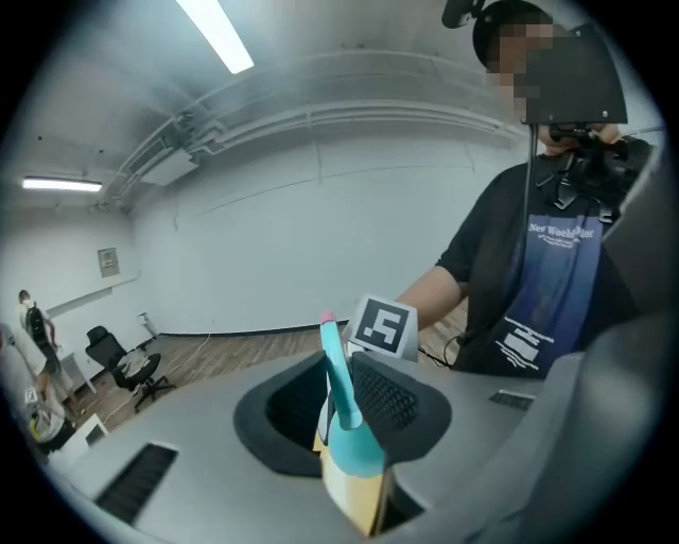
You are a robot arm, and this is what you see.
(1) the depth at the spot at x=245, y=191 in meters? Answer in a sentence.
Solution: The image puts the spot at x=245, y=191 at a depth of 2.2 m.
(2) What is the depth value of the spot at x=228, y=277 in meters? Answer in a sentence.
Solution: Seen from the camera, the spot at x=228, y=277 lies at a depth of 2.4 m.
(3) I'd like the distance from the camera to the spot at x=469, y=165. In meters, please. Answer in a sentence.
Solution: From where the picture was taken, the spot at x=469, y=165 is about 2.2 m away.
(4) distance from the spot at x=256, y=236 to the spot at x=469, y=165 in meters? Answer in a sentence.
Solution: distance from the spot at x=256, y=236 to the spot at x=469, y=165 is roughly 4.0 m
(5) How much distance separates the camera from the spot at x=318, y=268 in meters? Tell me briefly.
Solution: The spot at x=318, y=268 sits 2.5 m from the camera.
(6) depth of the spot at x=256, y=236
In meters, please. Answer in a sentence.
Solution: The camera is separated from the spot at x=256, y=236 by 2.3 m.
